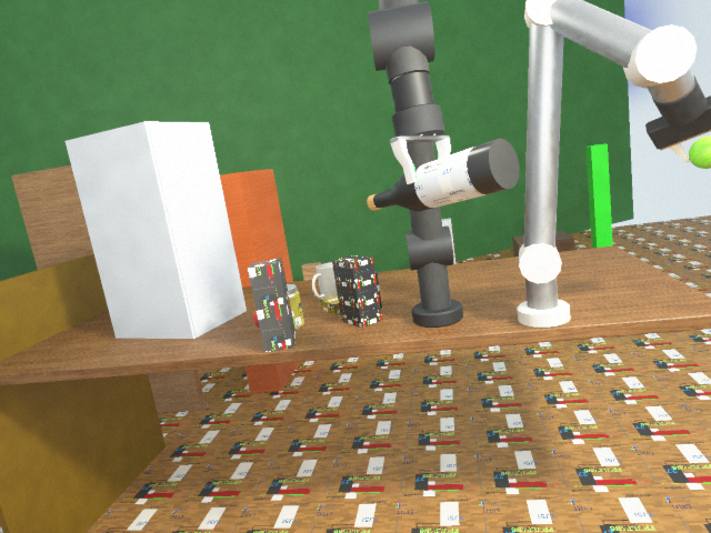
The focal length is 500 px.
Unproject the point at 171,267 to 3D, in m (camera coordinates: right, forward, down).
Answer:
(-0.492, 1.349, 0.001)

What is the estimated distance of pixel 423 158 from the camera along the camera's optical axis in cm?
109.4

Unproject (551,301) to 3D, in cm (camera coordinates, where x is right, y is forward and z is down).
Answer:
(41.7, 107.3, 7.4)

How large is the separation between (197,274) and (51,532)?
0.959 meters

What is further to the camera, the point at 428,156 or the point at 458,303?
the point at 458,303

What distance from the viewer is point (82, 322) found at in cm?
178.1

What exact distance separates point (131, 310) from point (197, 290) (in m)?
0.221

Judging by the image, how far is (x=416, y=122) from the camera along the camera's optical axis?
0.821 meters

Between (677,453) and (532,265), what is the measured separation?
107.9 cm

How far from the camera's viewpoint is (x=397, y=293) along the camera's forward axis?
1.520 m

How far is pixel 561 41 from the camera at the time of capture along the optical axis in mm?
965

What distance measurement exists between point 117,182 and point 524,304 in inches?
42.87

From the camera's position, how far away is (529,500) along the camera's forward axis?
152.7cm

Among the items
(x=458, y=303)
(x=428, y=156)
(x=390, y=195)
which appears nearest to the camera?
(x=390, y=195)

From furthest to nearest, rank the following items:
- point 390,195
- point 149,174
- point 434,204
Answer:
point 149,174 > point 390,195 > point 434,204

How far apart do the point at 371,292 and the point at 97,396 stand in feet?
3.916

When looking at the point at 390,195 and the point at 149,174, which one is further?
the point at 149,174

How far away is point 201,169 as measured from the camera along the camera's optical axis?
1.442 meters

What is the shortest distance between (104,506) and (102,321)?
0.668m

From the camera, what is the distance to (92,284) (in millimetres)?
1864

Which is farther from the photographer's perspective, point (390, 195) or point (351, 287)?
point (351, 287)

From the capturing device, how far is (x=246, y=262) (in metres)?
2.445

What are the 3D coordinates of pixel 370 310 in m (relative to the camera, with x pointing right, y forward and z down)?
(0.038, 1.262, 0.110)
